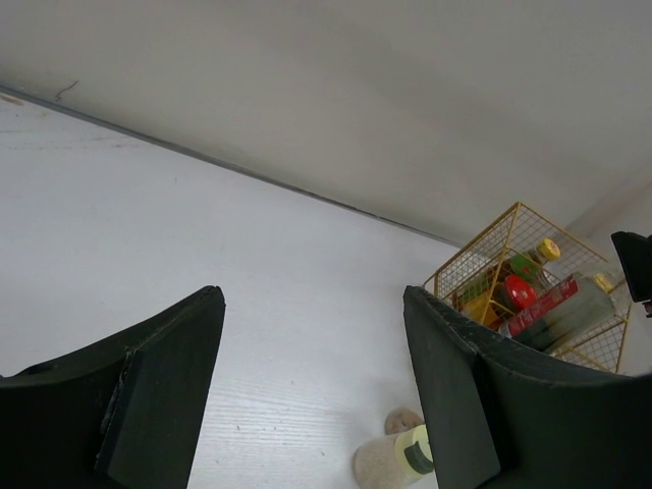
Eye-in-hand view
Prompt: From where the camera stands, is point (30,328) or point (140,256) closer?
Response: Point (30,328).

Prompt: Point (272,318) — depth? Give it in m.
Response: 0.549 meters.

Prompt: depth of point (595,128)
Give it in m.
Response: 0.730 meters.

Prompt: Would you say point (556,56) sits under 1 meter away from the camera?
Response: Yes.

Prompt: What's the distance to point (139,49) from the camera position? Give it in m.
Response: 0.547 meters.

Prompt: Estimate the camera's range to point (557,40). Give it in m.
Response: 0.595 meters.

